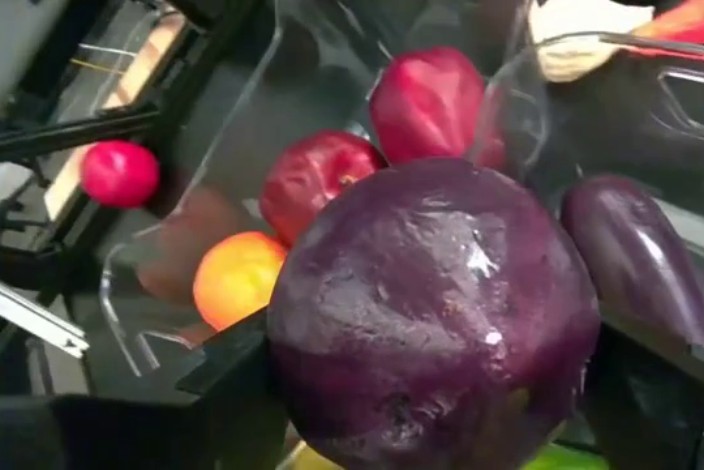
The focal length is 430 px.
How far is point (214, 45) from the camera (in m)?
0.455
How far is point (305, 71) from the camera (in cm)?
29.3
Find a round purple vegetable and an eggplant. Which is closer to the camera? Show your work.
Round purple vegetable: at (428, 313), depth ~ 6.9 cm
Eggplant: at (638, 255), depth ~ 18.0 cm
Compare the depths: 6.9 < 18.0
Closer: round purple vegetable
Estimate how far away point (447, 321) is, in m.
0.068
